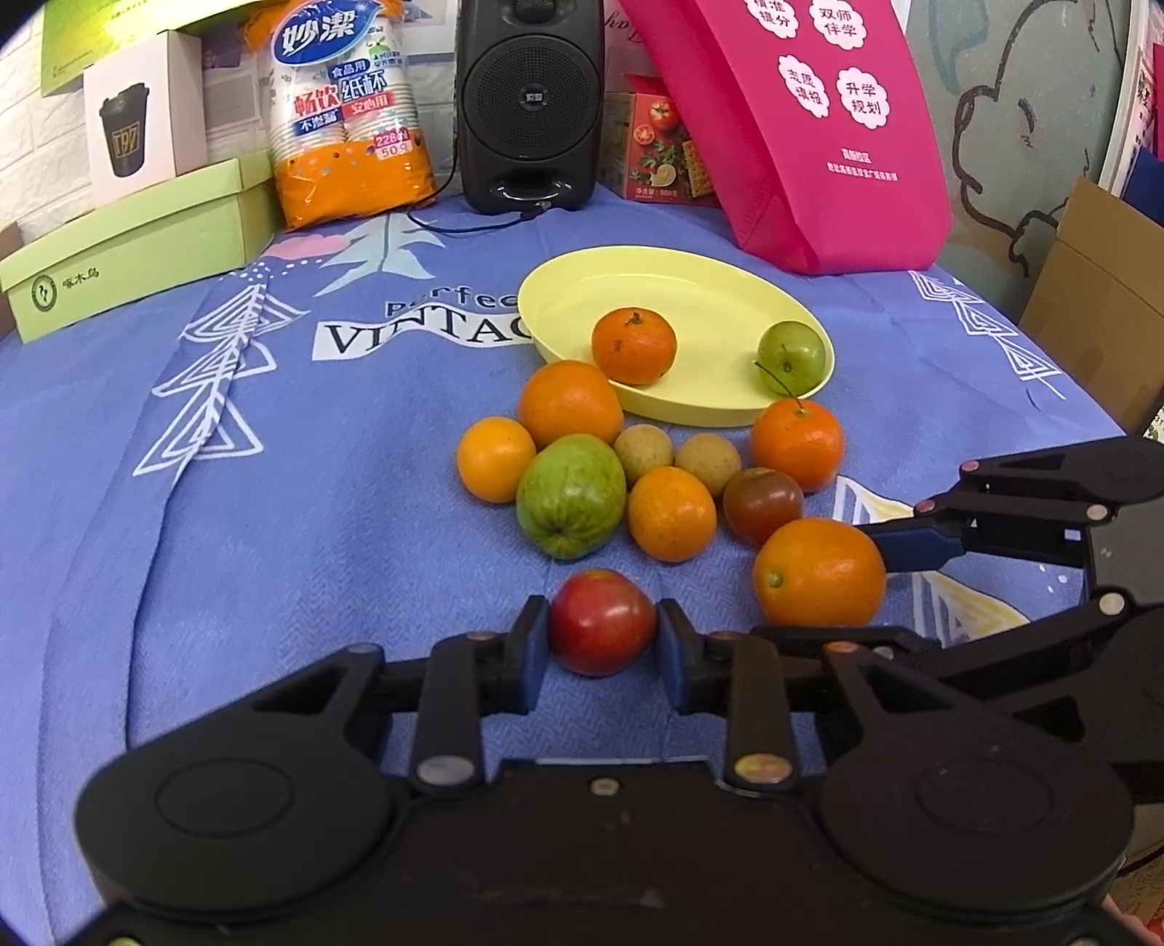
Suppose both were swapped for identical balls at the same spots. Which ball would appear tinier, the small green fruit near (792, 357) or the red tomato near (602, 621)?
Answer:
the small green fruit
Which way should the dark tomato near (763, 505) slide to get closer to the centre of the photo, left or right?
Answer:
left
Which vertical edge of the frame is the closest one to the dark tomato near (763, 505), left or right?
Answer:
right
If the gripper traveled in a straight line from the camera to each object, which trip would be shorter, the black speaker near (530, 101) or the red tomato near (602, 621)?
Answer:
the red tomato
